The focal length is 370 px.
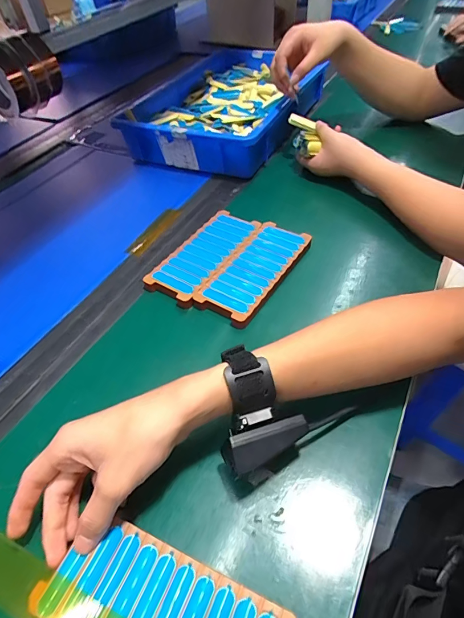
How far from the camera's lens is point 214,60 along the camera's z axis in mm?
847

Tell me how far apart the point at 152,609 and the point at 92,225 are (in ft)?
1.955

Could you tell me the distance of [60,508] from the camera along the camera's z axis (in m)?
0.287

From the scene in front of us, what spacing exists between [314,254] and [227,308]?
15.4cm

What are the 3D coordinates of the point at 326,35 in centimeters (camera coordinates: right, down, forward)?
(14.9, -43.2, 58.2)

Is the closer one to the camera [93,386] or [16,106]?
[93,386]

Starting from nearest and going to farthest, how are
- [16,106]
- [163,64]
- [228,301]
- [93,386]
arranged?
[93,386] < [228,301] < [16,106] < [163,64]

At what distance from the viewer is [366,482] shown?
1.021 feet

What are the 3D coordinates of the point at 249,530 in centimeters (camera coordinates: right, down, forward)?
(1.4, 17.6, 29.2)

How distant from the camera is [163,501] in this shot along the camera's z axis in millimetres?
308

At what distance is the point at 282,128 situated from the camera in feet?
2.263

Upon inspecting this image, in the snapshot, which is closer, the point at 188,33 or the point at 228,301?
the point at 228,301

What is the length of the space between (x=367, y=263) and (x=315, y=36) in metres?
0.388

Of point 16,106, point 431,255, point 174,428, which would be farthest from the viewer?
point 16,106

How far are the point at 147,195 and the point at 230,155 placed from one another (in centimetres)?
17.8

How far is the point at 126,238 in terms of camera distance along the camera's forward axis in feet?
2.212

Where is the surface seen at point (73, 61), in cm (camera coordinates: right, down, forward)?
(-50.0, -78.5, 116.6)

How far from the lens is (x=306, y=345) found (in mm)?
299

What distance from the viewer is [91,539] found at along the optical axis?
273mm

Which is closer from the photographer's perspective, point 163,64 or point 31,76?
point 31,76

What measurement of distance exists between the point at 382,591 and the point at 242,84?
2.734ft

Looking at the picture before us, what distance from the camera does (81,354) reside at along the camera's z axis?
0.407 meters

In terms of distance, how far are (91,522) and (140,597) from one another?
2.43 inches
